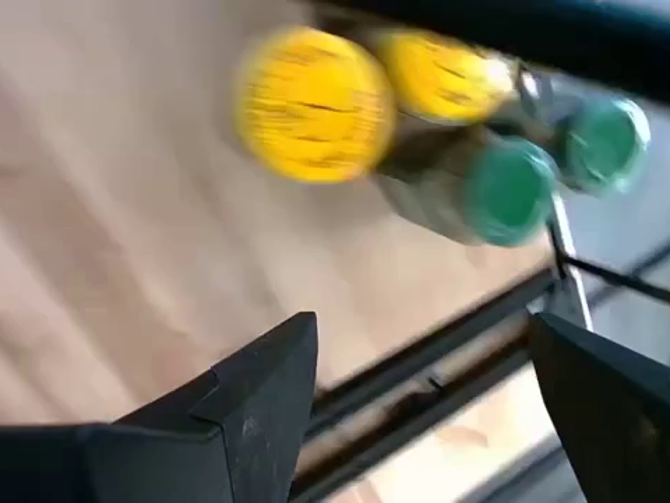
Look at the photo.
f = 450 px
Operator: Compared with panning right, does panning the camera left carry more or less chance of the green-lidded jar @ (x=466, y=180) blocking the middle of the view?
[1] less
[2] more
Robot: [1]
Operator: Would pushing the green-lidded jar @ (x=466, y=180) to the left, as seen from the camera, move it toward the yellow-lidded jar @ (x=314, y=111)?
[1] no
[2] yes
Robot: [2]
